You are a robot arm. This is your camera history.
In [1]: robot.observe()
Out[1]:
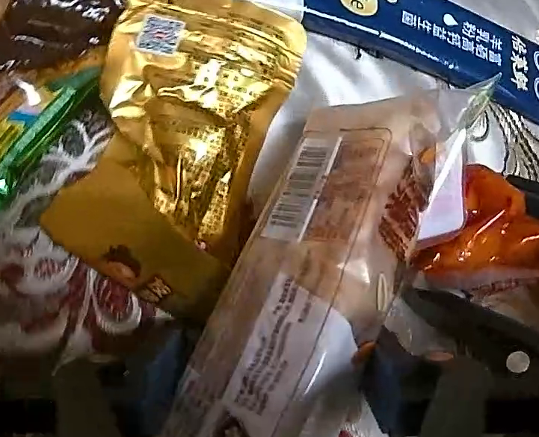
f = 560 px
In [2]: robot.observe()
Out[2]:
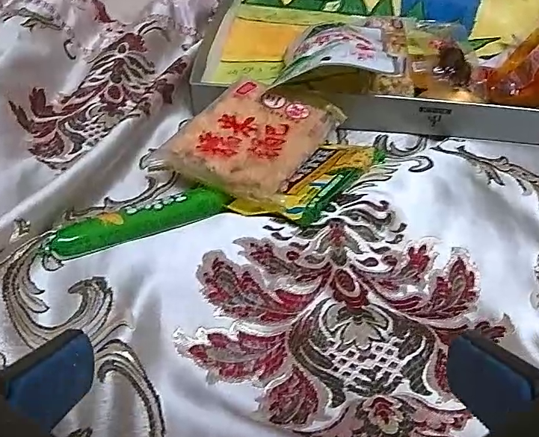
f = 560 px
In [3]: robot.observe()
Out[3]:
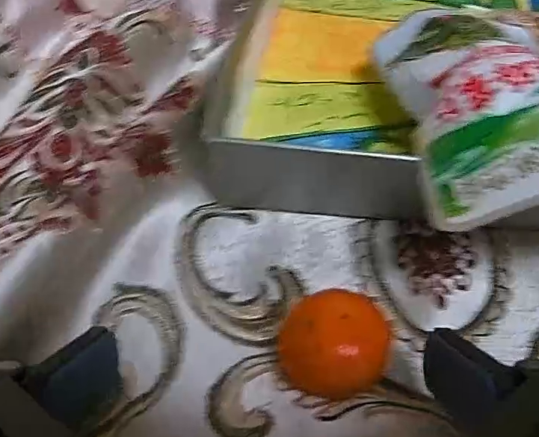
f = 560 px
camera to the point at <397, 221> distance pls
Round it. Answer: 21 cm
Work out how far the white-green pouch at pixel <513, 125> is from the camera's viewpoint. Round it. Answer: 16 cm
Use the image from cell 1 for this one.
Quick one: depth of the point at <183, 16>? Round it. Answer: 17 cm
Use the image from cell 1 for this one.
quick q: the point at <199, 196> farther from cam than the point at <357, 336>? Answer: Yes
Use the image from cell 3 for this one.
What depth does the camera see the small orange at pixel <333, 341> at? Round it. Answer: 15 cm
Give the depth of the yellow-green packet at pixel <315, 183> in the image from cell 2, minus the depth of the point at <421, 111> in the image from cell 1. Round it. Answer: 18 cm
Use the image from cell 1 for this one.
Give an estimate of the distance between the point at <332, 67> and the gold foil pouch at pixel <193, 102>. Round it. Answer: 6 cm
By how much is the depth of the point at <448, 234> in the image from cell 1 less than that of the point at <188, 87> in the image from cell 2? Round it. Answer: 26 cm
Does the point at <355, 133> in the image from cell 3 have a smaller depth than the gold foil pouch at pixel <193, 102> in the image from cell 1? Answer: No
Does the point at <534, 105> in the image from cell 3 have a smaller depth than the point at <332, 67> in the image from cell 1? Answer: Yes
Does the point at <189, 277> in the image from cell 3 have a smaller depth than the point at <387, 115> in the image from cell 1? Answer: No
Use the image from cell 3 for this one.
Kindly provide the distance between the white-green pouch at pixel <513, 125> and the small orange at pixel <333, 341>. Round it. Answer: 9 cm
